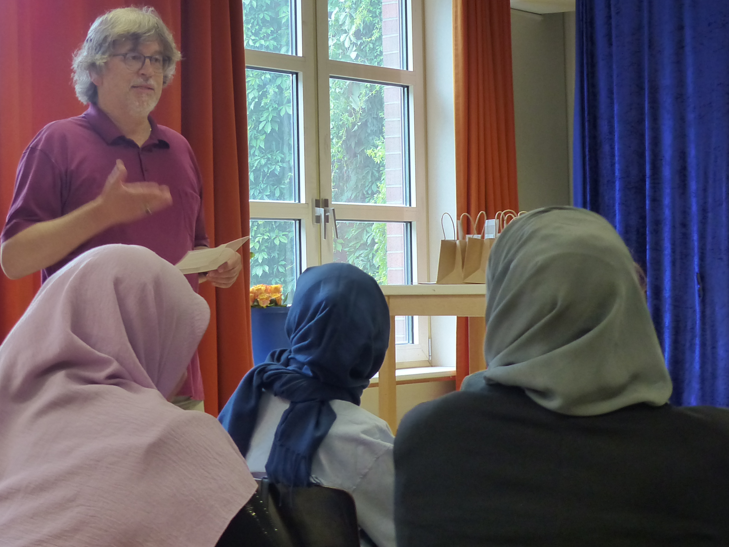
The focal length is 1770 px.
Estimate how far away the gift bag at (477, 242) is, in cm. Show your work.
Opposite edges: (485, 211), (470, 283)
Physical span ≈ 27.6 cm
Span in pixels = √((485 − 470)² + (283 − 211)²) = 74 px
Distance from the camera = focal length × physical span ÷ span in pixels = 1770 × 27.6 ÷ 74 = 660.2 cm
